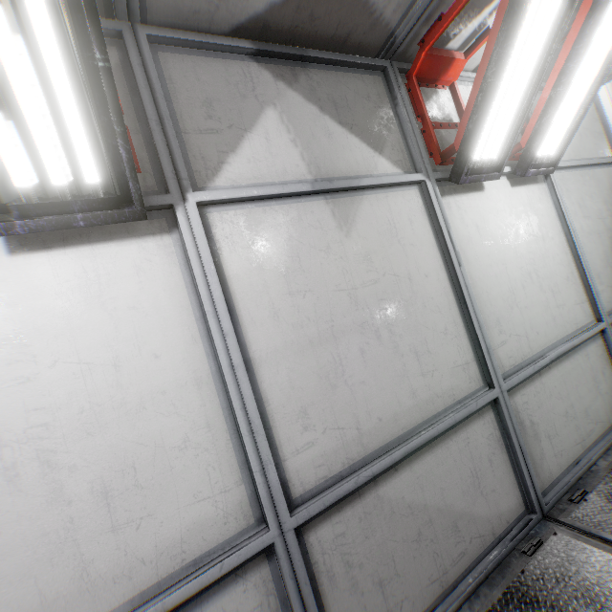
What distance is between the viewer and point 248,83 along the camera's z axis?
206 cm

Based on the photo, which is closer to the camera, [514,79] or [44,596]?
[44,596]

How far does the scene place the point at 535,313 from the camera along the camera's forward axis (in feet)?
9.73

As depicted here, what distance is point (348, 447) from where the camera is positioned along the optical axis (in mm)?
1916

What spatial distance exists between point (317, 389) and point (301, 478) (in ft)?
1.65

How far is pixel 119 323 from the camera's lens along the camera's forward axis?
1.52 m

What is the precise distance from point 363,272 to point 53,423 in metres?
1.91

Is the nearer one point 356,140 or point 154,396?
point 154,396

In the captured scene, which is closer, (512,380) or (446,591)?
(446,591)

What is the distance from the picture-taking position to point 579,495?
254 cm

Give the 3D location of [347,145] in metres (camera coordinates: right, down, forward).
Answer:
(0.32, -1.22, 2.34)

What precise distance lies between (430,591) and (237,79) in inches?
141

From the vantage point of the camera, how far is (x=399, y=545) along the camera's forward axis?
1.95 m

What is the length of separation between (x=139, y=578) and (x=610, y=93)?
15.1 meters

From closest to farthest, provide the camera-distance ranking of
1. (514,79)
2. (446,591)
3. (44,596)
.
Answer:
1. (44,596)
2. (446,591)
3. (514,79)

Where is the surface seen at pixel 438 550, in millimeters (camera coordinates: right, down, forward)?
(891, 1644, 2059)

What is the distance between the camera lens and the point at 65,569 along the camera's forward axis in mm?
1287

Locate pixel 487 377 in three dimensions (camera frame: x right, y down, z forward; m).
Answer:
(1.49, 0.59, 2.52)

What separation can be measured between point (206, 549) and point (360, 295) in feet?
5.51

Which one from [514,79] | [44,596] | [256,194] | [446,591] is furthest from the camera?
[514,79]

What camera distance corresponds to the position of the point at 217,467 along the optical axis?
1.59m

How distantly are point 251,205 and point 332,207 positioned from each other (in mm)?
594

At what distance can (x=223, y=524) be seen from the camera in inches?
61.3
